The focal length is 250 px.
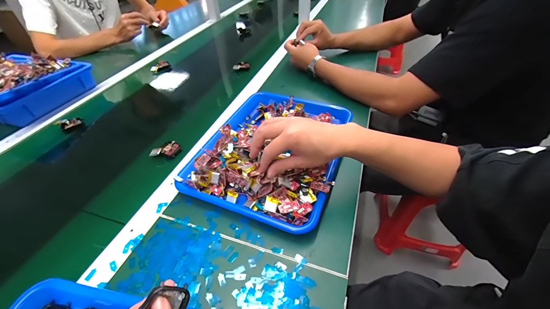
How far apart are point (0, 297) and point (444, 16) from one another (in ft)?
5.514

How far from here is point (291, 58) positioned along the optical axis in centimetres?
72.2

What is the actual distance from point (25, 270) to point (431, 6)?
5.308 feet

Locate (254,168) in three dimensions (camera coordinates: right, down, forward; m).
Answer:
(-0.033, 0.023, 0.408)

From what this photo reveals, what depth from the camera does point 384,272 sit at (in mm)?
1007

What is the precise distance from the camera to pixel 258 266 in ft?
1.117

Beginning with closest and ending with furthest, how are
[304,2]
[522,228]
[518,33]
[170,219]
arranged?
1. [522,228]
2. [170,219]
3. [518,33]
4. [304,2]

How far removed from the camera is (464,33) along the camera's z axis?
0.469m

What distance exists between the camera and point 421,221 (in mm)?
922

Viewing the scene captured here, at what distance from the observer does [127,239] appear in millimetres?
372

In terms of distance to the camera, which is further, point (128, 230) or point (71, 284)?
point (128, 230)

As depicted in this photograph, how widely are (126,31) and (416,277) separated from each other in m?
1.137

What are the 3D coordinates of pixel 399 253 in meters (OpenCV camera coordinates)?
(0.526, 0.419, 1.045)

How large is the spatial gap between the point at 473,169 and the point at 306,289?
271 mm

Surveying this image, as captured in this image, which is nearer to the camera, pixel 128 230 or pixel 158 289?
pixel 158 289

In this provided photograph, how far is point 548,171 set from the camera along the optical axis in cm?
24.9

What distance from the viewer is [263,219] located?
0.362 metres

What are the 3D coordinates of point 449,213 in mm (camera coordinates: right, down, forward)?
(253, 85, 359)

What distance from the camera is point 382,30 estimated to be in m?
0.790

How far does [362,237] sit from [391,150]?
82.7 cm

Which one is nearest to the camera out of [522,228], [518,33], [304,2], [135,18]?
[522,228]

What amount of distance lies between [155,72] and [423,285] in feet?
2.955
